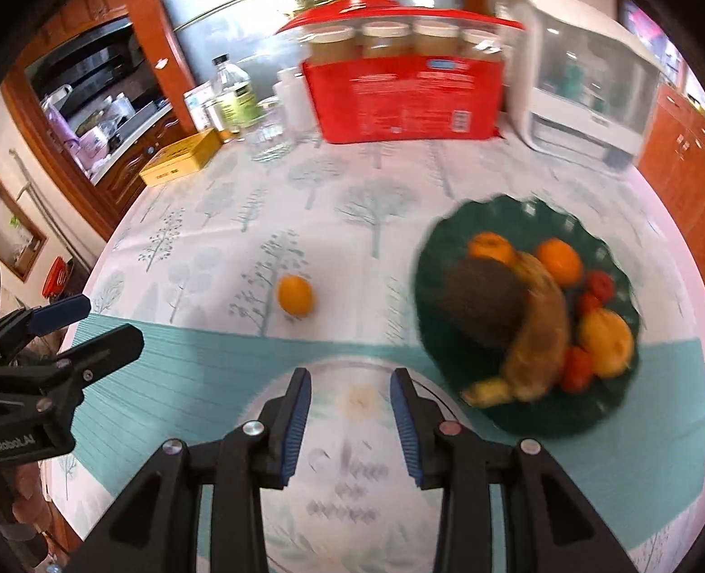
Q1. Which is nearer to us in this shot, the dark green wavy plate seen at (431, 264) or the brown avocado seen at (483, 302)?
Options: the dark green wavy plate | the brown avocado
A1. the brown avocado

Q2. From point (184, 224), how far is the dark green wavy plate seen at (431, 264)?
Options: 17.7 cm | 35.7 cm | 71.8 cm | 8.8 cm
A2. 35.7 cm

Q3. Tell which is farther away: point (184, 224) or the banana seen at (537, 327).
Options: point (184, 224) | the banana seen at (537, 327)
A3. point (184, 224)

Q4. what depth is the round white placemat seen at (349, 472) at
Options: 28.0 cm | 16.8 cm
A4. 16.8 cm

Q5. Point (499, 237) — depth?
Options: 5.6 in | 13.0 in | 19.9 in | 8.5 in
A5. 8.5 in

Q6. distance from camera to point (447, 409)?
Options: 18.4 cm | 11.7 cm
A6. 18.4 cm

